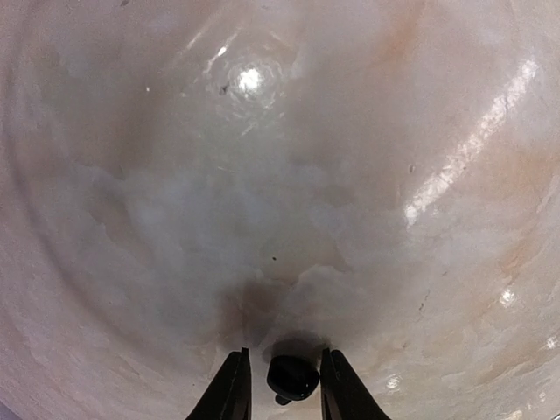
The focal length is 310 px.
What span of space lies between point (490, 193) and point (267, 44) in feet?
0.221

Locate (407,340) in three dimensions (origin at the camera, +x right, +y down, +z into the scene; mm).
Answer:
(43, 44, 93)

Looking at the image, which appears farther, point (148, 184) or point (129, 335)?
point (129, 335)

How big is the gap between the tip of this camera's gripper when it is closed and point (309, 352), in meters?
0.010

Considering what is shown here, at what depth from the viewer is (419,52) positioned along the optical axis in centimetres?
5.8

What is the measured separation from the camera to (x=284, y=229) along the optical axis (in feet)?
0.262

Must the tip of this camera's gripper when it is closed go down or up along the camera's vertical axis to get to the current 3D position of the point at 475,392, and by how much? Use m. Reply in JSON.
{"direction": "down", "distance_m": 0.032}

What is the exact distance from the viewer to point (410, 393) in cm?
10.5

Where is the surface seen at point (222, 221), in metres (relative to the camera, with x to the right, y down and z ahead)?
(-0.015, 0.003, 0.081)

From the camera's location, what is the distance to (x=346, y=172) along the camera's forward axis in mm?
72

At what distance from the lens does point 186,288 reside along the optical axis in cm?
9.2

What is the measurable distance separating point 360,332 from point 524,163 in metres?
0.071

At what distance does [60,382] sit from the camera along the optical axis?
14.8 centimetres

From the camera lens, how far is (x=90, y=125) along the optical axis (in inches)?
2.89

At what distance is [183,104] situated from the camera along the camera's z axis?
0.227ft

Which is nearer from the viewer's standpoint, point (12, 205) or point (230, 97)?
point (230, 97)

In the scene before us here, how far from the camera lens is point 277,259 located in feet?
0.275

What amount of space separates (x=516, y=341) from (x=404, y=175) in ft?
0.296

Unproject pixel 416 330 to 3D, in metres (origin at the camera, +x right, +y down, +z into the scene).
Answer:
(0.045, 0.039, 0.090)

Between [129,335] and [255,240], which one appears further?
[129,335]

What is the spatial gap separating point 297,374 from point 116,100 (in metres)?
0.102

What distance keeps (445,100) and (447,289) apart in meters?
0.055

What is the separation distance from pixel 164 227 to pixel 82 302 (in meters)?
0.061

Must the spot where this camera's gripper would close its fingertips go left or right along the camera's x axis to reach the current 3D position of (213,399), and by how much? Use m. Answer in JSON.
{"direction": "left", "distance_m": 0.018}

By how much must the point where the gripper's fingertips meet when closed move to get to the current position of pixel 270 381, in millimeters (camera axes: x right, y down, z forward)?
(-5, 11, 5)
